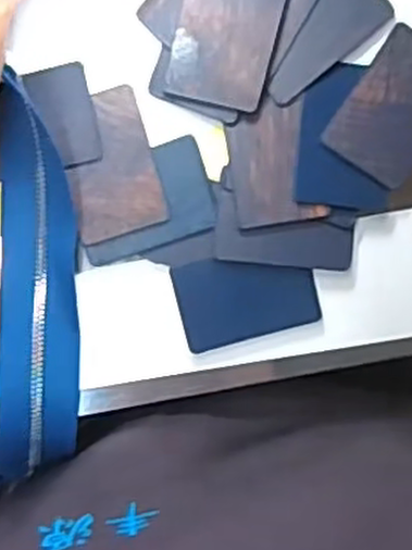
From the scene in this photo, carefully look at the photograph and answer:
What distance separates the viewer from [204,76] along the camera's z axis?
0.30 metres

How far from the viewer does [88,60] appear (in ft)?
0.99

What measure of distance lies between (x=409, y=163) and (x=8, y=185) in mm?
147

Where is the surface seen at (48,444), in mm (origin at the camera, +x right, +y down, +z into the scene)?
(-63, 68, 318)

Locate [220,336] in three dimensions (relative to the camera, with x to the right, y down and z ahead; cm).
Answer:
(0.5, 2.4, 31.2)

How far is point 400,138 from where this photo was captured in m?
0.31

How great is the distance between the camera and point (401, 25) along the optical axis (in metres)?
0.31

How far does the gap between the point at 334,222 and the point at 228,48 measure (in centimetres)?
7.3

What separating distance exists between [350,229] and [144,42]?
102 mm

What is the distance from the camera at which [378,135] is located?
30.8cm

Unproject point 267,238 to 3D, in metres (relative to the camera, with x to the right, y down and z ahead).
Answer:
(0.023, -0.013, 0.308)

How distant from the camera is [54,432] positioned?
31.4cm

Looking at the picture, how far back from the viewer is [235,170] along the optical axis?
1.006 feet

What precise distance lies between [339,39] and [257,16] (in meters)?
0.03

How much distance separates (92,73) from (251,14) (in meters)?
0.06

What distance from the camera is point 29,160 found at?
29.9 cm

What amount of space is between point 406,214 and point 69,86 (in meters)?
0.13

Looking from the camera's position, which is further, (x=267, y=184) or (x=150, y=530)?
(x=267, y=184)

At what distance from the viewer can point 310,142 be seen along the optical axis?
1.008 feet

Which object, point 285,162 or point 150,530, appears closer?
point 150,530
